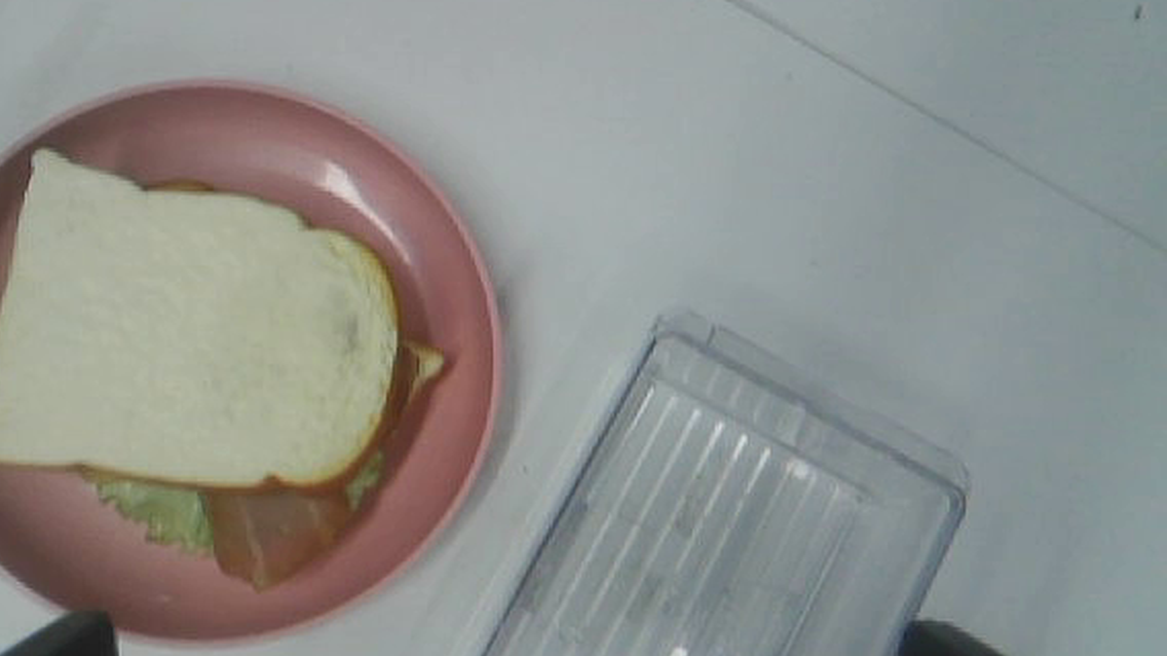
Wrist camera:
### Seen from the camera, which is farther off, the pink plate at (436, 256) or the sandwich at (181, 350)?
The pink plate

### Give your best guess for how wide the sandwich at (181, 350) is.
Approximately 133 mm

